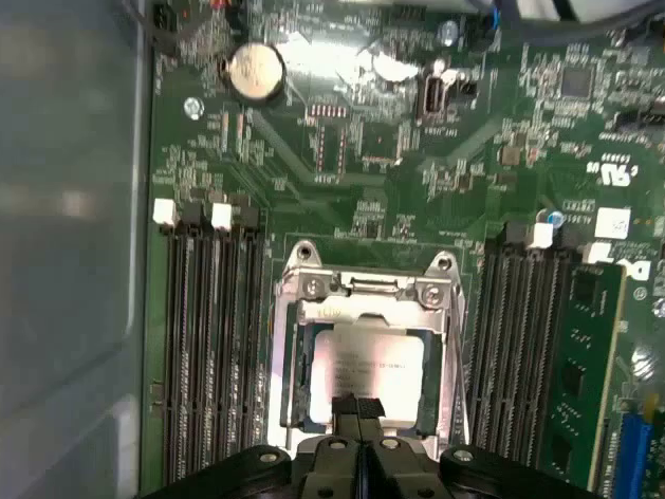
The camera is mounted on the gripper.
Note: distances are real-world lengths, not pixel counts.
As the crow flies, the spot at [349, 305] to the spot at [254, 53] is 10 centimetres.
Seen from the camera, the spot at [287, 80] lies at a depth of 16 centimetres.
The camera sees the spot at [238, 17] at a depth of 16 centimetres.
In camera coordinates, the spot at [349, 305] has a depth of 16 centimetres.
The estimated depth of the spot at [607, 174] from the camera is 17 centimetres.
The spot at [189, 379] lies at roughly 17 centimetres from the camera.
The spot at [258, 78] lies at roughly 16 centimetres from the camera.
